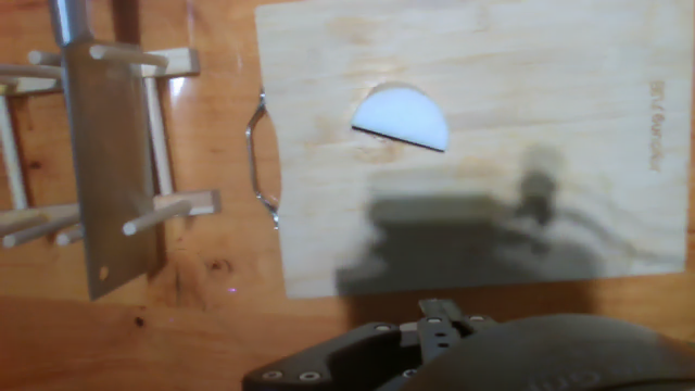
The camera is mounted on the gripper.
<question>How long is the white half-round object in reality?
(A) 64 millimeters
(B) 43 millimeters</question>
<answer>A</answer>
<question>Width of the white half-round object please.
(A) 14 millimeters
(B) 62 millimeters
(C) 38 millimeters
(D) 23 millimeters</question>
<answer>C</answer>
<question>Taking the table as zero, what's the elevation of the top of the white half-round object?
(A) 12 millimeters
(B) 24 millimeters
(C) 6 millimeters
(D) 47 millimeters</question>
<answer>D</answer>
